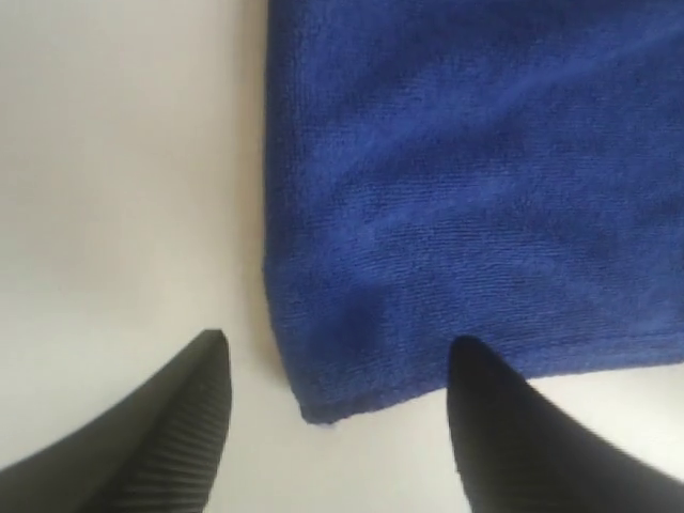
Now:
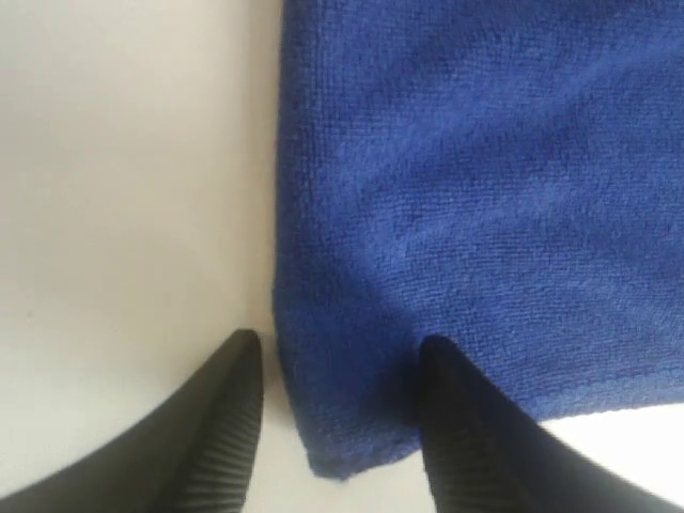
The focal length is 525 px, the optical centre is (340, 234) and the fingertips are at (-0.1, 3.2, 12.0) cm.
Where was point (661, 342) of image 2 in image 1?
[597, 313]
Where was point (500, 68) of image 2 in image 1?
[445, 85]
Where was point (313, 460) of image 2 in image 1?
[304, 408]
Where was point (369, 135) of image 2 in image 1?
[339, 138]
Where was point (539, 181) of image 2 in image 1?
[482, 175]
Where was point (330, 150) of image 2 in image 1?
[308, 150]
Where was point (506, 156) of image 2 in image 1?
[454, 155]
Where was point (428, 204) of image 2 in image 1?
[391, 195]
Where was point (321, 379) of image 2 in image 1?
[307, 340]
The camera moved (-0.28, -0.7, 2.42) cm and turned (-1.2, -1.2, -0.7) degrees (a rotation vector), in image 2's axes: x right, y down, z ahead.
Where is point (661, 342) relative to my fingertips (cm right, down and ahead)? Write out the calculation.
Match in image 1: (597, 313)
Lens distortion: small
Without the rotation = (597, 313) rotated by (1.2, 1.2, 0.7) degrees = (609, 306)
Shift in x = 609 - 661 = -52 px
Pixels from centre = 609 - 340 = 269 px
Depth = (focal length · move right - pixels from centre · move ahead) / shift = (525 · (-0.28) - 269 · 2.42) / (-52) = (-147 - 650.98) / (-52) = -797.98 / (-52) = 15.3 cm
Right of the camera ≈ 9.2 cm
Down from the camera ≈ 3.1 cm
From the fingertips = (right, down, depth) - fingertips = (9.2, 3.1, 15.3) - (-0.1, 3.2, 12.0) = (9.3, -0.1, 3.3) cm
Between the fingers? no
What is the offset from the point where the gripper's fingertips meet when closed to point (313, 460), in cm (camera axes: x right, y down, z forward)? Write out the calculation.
Match in image 1: (304, 408)
Lens distortion: small
Without the rotation = (304, 408) rotated by (1.2, 1.2, 0.7) degrees = (313, 395)
Shift in y = 395 - 460 = -65 px
Pixels from centre = 395 - 234 = 161 px
Depth = (focal length · move down - pixels from centre · move ahead) / shift = (525 · (-0.7) - 161 · 2.42) / (-65) = (-367.5 - 389.62) / (-65) = -757.12 / (-65) = 11.6 cm
Right of the camera = (x - centre x) · depth / focal length = (313 - 340) · 11.6 / 525 = -0.6 cm
Down from the camera = (y - centre y) · depth / focal length = (460 - 234) · 11.6 / 525 = 5.0 cm
From the fingertips = (right, down, depth) - fingertips = (-0.6, 5.0, 11.6) - (-0.1, 3.2, 12.0) = (-0.5, 1.8, -0.4) cm
Between the fingers? maybe
